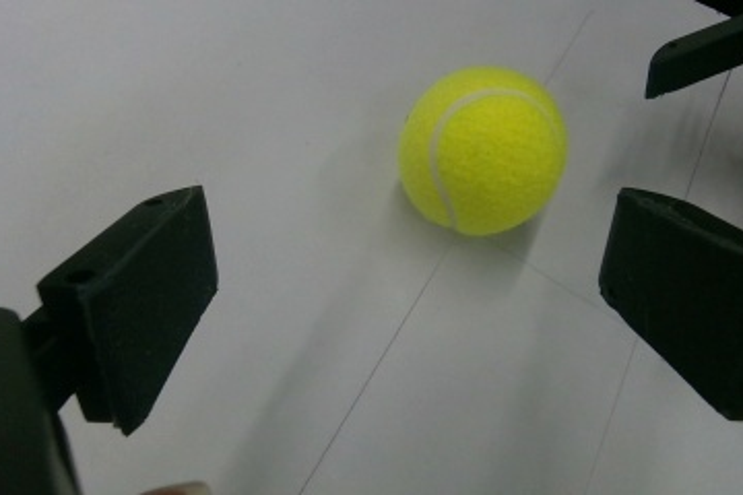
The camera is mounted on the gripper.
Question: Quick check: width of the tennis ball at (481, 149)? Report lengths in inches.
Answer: 2.4 in wide.

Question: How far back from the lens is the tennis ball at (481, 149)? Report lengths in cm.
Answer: The camera is 15.3 cm from the tennis ball at (481, 149).

